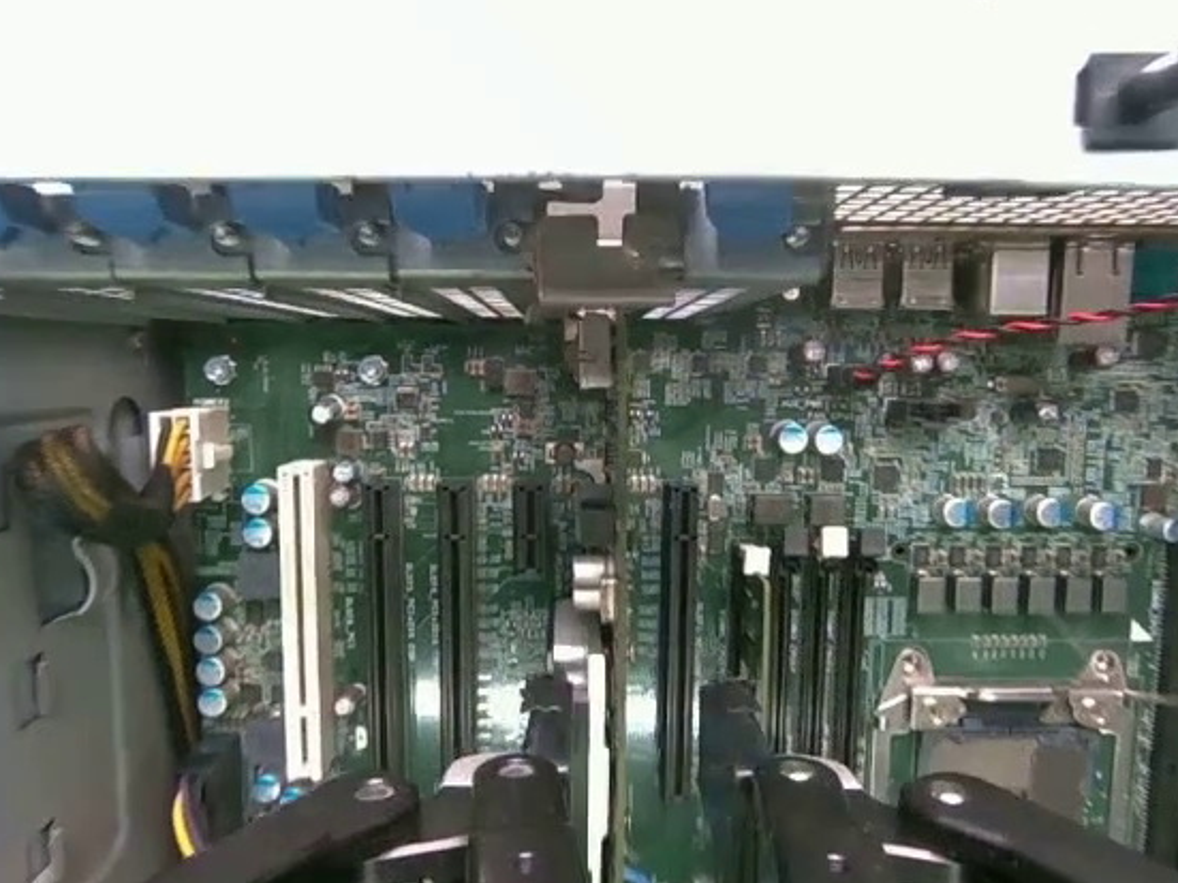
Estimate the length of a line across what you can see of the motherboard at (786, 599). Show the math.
Actual size ≈ 27.3 cm
Edge pixels: (197, 651), (1166, 567)
Apparent size = sqrt((1166 - 197)^2 + (651 - 567)^2) = 973 px
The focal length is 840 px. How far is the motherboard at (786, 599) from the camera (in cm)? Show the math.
Distance = focal length * actual size / apparent size = 840 * 27.3 / 973 = 23.6 cm
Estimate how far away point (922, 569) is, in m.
0.236
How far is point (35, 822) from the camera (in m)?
0.180
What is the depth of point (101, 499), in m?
0.167
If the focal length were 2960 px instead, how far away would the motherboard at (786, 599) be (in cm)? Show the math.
Distance = focal length * actual size / apparent size = 2960 * 27.3 / 973 = 83.1 cm
